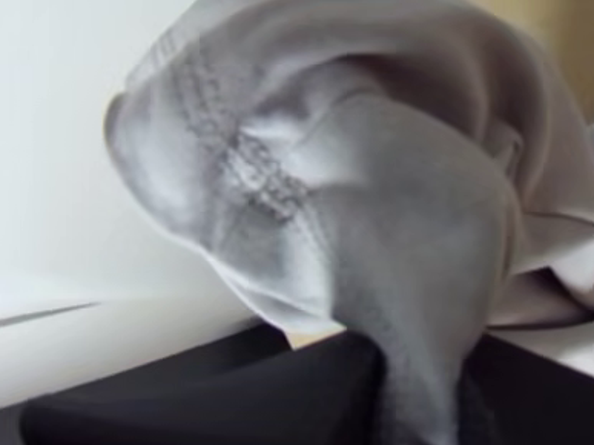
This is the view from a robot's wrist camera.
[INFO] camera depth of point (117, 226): 0.625m
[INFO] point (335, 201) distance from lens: 0.091m
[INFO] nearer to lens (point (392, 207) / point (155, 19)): point (392, 207)
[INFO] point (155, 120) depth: 0.098m
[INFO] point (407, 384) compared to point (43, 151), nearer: point (407, 384)
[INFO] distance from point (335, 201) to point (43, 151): 0.421m
